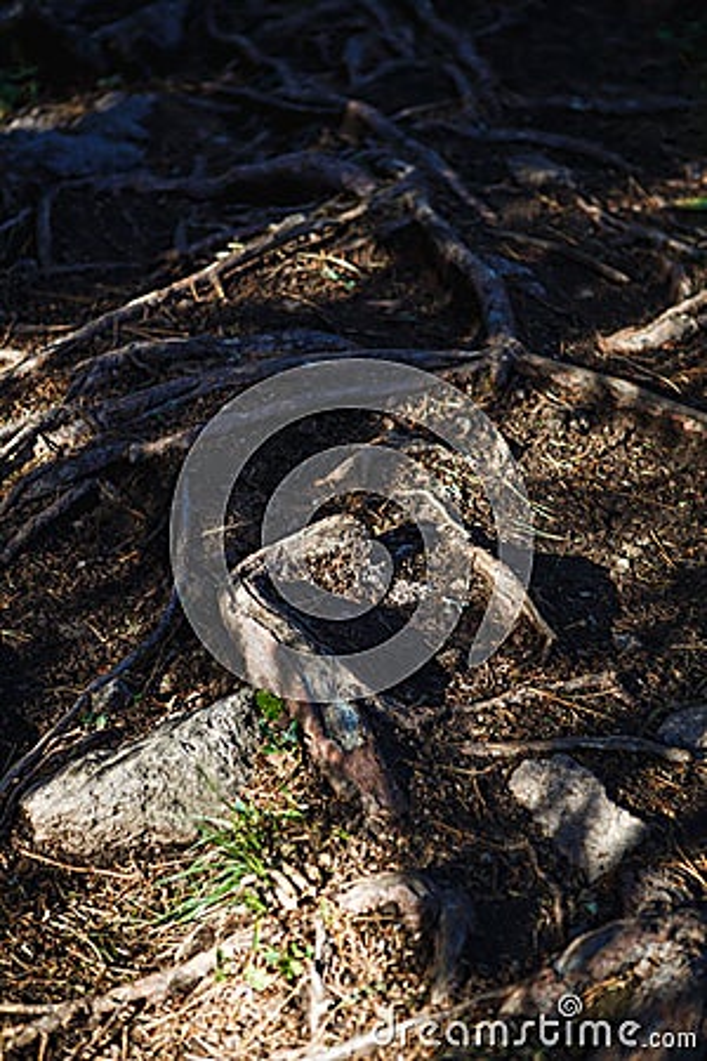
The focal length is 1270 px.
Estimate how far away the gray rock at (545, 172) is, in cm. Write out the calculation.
Opposite edges: (509, 170), (570, 171)
Real span ≈ 30.2 cm
Apparent span = sqrt((570 - 509)^2 + (171 - 170)^2) = 61 px
Distance from the camera = focal length * real span / apparent span = 1270 * 30.2 / 61 = 628.8 cm
